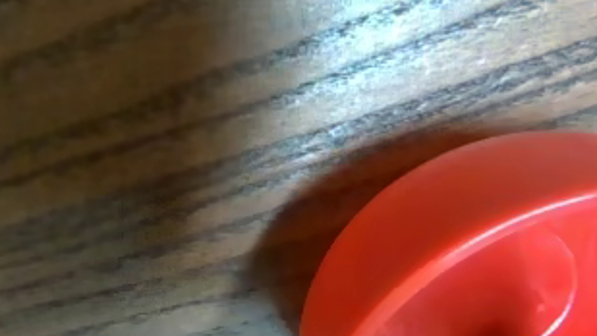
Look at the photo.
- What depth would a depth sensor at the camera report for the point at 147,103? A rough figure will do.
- 9 centimetres
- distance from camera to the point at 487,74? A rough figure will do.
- 10 centimetres
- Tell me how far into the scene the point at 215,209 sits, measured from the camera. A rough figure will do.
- 9 centimetres
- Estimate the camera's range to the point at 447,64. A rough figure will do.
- 9 centimetres
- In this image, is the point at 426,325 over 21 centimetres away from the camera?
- No
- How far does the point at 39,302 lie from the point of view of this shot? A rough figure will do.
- 9 centimetres
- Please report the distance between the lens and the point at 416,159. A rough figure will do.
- 10 centimetres
